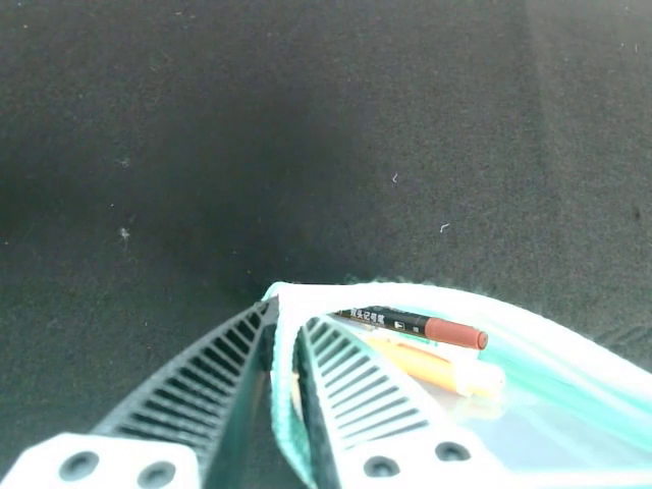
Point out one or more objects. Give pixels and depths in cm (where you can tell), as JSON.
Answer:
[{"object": "orange pen", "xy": [439, 371], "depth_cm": 15.2}, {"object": "red-brown cap", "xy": [457, 333]}]

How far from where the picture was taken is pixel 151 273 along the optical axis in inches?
9.41

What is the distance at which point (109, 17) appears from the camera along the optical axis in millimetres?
236

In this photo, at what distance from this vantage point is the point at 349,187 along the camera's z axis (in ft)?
0.838

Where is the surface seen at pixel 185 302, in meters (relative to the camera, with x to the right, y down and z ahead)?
(-0.067, 0.034, 0.241)

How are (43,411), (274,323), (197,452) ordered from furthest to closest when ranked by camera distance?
(43,411), (274,323), (197,452)

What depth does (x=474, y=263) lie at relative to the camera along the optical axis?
264mm

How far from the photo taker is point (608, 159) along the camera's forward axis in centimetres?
27.2

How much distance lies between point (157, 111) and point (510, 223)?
0.203 meters

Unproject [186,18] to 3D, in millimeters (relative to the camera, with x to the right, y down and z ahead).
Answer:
(-66, -113, 242)

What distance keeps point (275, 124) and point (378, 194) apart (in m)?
0.068

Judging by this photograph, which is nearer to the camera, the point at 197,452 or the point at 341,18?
the point at 197,452

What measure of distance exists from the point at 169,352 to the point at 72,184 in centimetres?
9.9

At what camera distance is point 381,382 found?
3.84 inches

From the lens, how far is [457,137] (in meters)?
0.262

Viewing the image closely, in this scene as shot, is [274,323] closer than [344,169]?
Yes

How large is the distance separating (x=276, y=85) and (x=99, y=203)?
4.37 inches

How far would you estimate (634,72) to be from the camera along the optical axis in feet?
0.891
